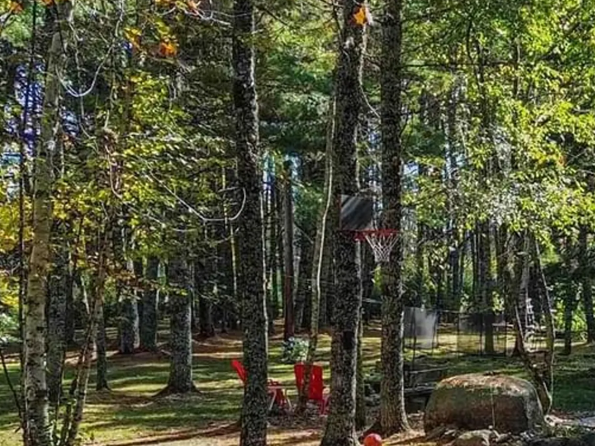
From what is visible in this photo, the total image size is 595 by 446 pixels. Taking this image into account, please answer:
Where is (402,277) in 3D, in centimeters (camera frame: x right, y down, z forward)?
(162, 83, 1570)

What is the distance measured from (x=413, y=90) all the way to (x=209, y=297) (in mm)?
7901

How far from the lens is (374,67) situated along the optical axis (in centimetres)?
2175

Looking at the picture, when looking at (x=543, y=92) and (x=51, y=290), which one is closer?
(x=51, y=290)

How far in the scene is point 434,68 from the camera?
25570 millimetres

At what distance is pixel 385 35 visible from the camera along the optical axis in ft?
48.2

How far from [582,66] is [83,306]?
9969mm

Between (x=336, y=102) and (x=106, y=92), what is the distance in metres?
3.15

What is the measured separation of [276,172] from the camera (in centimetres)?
3883

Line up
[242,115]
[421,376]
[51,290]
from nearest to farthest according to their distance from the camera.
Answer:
1. [242,115]
2. [51,290]
3. [421,376]

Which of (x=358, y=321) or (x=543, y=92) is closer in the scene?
(x=358, y=321)

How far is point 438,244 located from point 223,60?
40.8 ft

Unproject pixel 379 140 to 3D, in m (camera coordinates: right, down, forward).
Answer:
(1.54, -1.52, 19.07)

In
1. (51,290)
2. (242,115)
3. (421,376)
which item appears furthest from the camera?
(421,376)

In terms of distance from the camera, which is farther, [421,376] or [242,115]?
[421,376]

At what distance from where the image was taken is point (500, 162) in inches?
870

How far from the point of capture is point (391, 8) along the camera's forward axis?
14.6m

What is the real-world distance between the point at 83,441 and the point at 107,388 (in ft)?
29.5

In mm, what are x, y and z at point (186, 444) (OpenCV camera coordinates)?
(-1639, 3428, 16248)

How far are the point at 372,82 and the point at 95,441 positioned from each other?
43.2 ft

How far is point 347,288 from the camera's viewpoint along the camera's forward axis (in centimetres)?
1384

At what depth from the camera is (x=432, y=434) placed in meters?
15.5

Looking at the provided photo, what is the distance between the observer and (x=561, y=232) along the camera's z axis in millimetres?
30762
